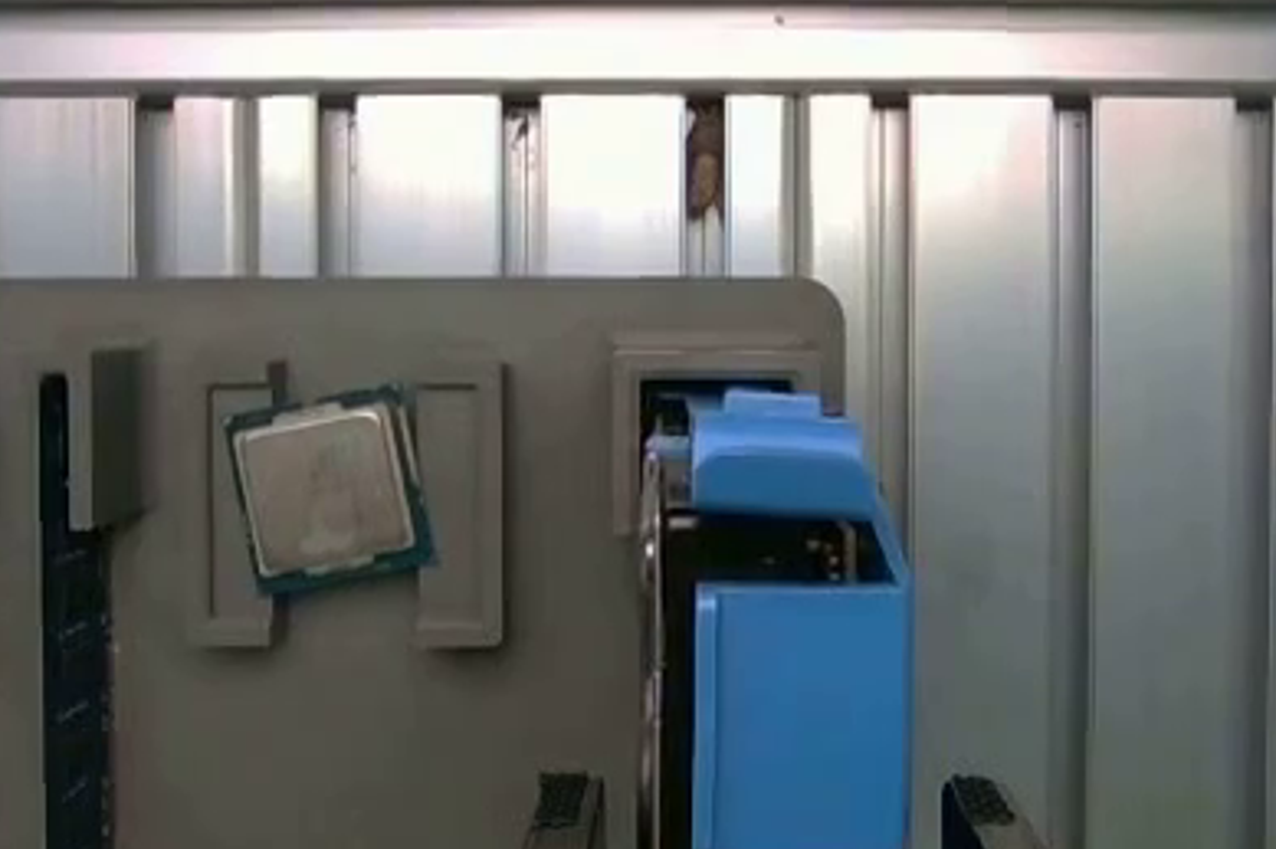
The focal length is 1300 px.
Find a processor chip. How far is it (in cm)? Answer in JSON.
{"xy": [323, 473], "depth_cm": 26.1}
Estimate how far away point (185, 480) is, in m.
0.27
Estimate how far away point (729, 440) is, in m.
0.12
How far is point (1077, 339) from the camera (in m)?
0.28
